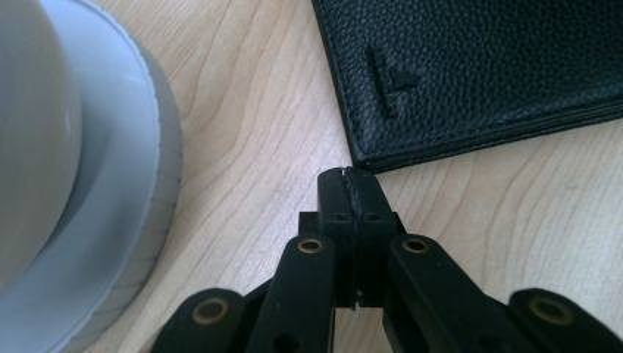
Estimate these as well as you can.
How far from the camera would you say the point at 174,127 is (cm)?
About 12.6 centimetres from the camera.
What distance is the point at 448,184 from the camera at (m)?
I'd say 0.116 metres.
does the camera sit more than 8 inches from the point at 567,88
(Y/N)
N
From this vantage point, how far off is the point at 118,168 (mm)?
115 millimetres from the camera.
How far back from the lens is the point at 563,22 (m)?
Approximately 0.109 metres.
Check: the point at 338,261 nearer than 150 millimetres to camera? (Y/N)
Y
